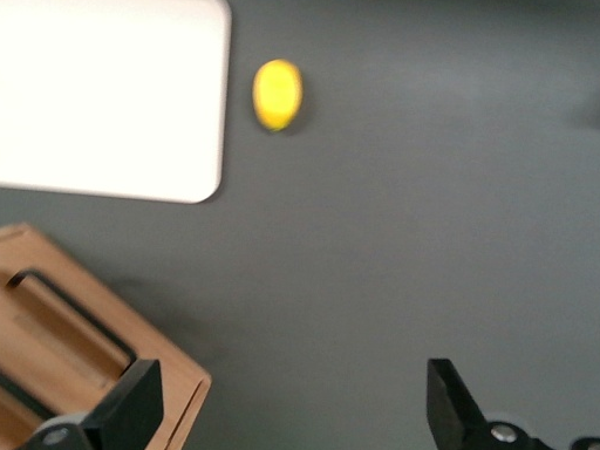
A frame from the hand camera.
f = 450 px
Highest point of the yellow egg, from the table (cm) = 4.2
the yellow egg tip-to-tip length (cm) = 8.4
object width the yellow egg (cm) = 5.9
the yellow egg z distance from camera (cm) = 55.1
